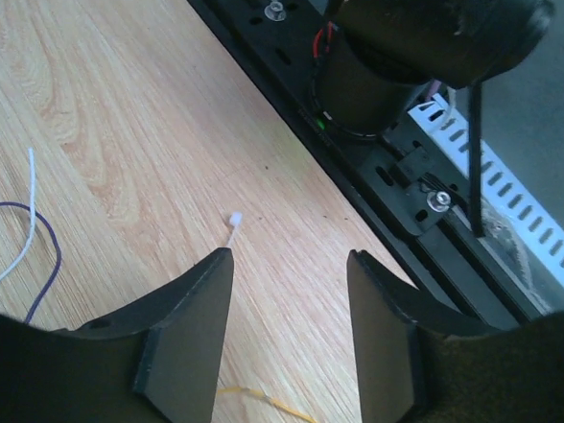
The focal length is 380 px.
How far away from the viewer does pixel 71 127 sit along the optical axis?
219mm

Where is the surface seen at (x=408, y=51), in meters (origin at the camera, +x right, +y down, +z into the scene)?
(0.057, -0.073, 0.169)

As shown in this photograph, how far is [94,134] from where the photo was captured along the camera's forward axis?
0.221 meters

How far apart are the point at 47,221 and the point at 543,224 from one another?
1.069 feet

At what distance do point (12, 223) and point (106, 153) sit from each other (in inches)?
2.34

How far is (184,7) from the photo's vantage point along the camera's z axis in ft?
0.895

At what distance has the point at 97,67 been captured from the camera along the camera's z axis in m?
0.237

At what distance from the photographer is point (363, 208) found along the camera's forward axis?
0.801ft

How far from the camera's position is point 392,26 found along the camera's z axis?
164mm

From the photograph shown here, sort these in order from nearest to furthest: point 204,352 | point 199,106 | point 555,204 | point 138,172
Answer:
point 204,352 < point 138,172 < point 199,106 < point 555,204

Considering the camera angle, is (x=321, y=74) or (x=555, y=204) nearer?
(x=321, y=74)

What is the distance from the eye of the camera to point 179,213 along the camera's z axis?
216 mm

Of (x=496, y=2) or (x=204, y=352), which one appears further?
(x=496, y=2)

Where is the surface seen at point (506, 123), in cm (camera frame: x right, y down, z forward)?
(18.5, -7.2, 30.4)

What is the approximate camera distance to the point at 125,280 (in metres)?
0.195

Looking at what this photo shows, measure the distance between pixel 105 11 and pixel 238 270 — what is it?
0.198 meters

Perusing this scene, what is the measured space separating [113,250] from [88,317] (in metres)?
0.035

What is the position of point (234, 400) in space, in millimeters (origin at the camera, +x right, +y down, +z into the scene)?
(-24, 95, 187)

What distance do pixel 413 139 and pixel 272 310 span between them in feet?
0.501

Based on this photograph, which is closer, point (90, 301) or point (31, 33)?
point (90, 301)

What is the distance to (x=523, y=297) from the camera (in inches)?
9.67

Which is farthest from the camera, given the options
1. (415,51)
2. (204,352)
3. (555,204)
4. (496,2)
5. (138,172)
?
(555,204)
